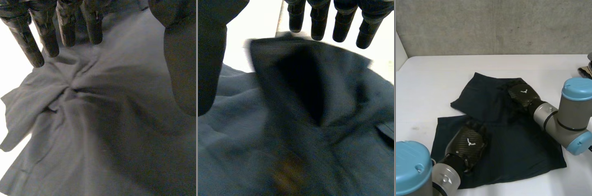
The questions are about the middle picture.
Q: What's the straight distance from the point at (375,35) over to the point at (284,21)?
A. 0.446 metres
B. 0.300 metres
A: A.
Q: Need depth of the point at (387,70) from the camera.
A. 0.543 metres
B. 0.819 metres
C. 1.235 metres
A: A.
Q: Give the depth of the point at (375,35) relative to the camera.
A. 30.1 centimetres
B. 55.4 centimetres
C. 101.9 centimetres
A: B.
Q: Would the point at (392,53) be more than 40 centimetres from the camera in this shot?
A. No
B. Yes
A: B.
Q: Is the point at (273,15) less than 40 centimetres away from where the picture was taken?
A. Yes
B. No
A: B.
